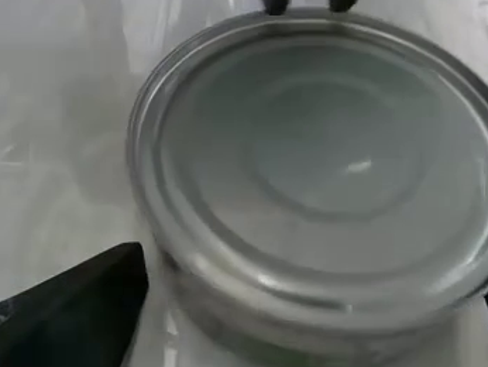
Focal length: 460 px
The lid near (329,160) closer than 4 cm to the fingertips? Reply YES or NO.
YES
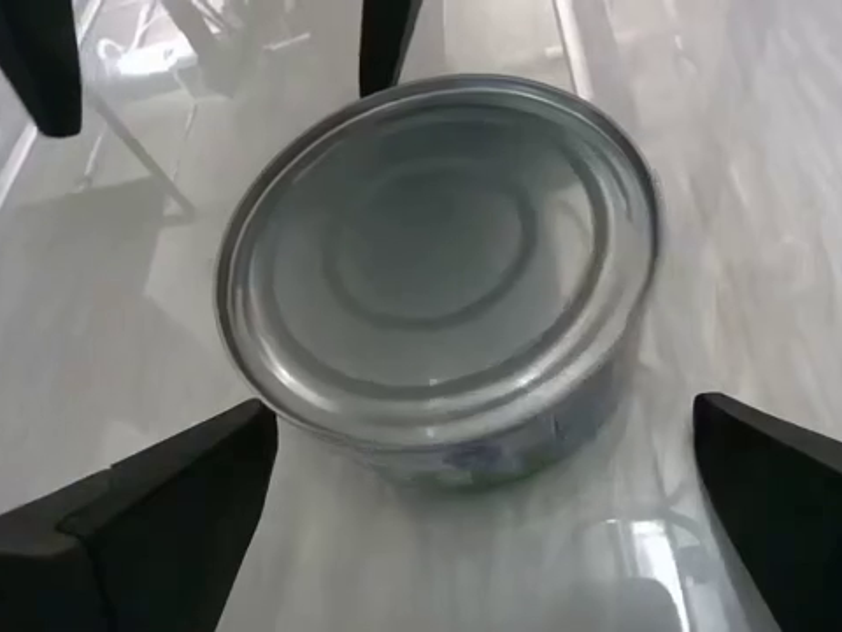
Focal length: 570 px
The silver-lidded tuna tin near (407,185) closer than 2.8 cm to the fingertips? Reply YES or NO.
NO
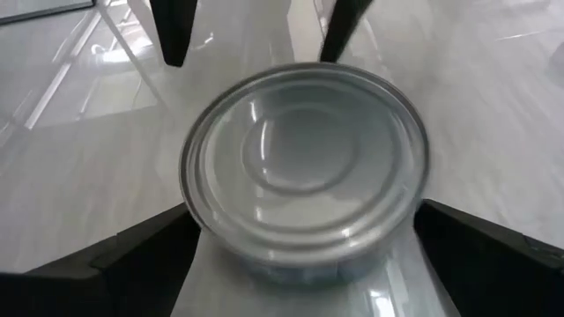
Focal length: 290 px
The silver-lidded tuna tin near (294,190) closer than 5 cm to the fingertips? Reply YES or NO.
YES
